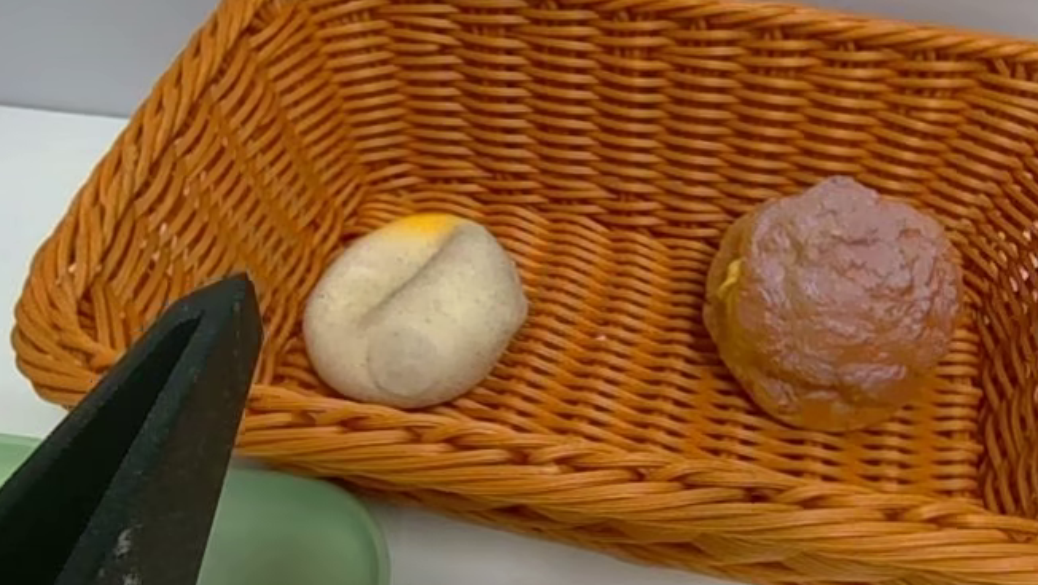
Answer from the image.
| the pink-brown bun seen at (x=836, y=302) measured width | 0.073 m |
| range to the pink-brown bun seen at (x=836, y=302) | 0.288 m |
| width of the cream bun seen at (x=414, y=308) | 0.067 m |
